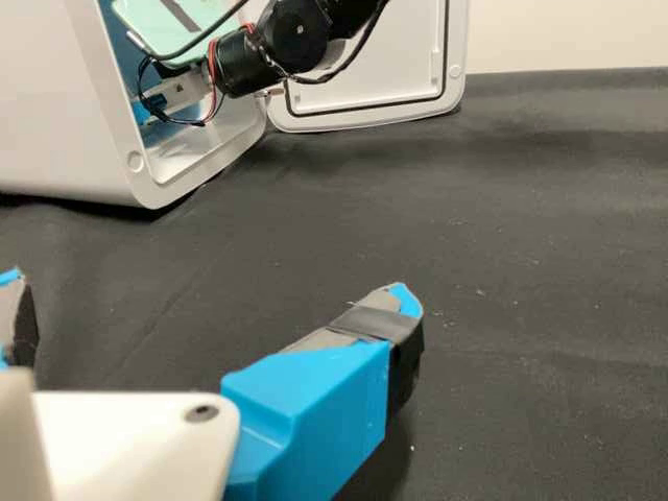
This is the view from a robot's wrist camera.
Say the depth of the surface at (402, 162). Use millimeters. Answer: I'd say 506 mm.
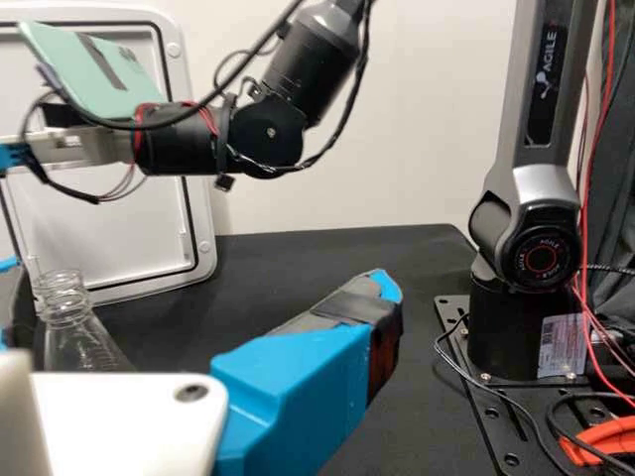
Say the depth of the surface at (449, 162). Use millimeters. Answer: I'd say 794 mm.
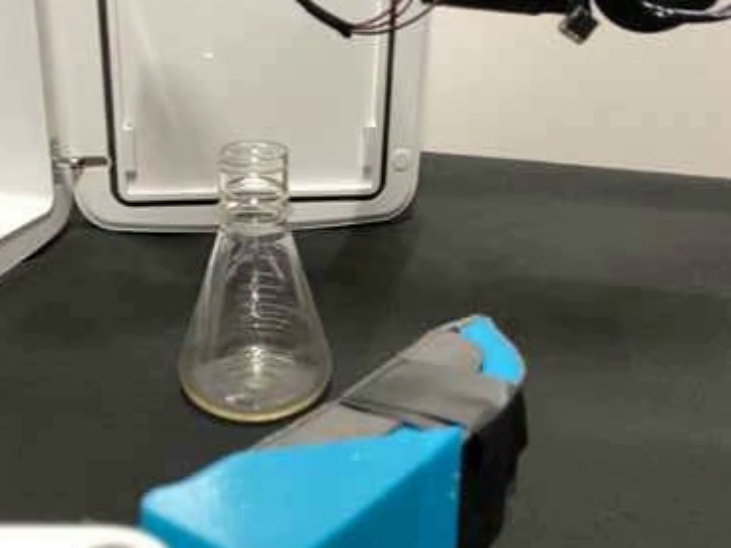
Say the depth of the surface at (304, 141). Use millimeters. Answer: I'd say 678 mm.
